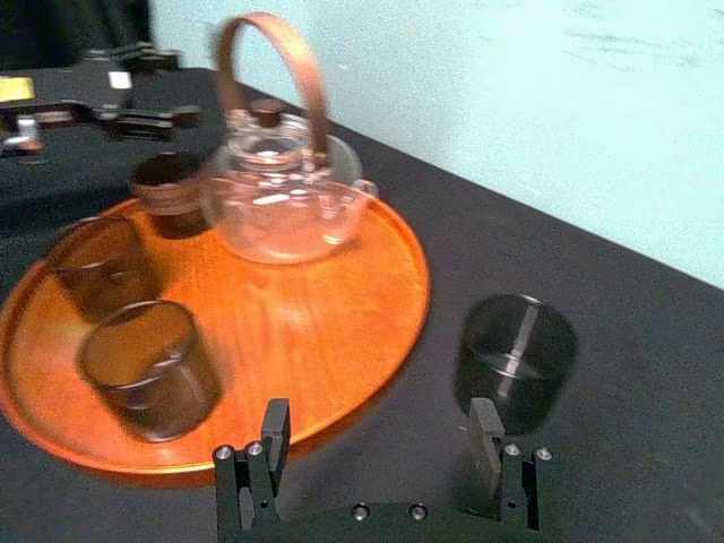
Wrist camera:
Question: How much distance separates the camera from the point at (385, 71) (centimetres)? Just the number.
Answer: 53.0

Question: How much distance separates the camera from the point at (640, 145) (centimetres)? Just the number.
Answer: 36.7

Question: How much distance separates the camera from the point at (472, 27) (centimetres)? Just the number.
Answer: 42.1

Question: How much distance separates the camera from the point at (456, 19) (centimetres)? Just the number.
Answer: 42.9

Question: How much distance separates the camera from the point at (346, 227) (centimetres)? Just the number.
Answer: 37.0

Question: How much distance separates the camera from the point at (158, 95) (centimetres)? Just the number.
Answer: 73.8

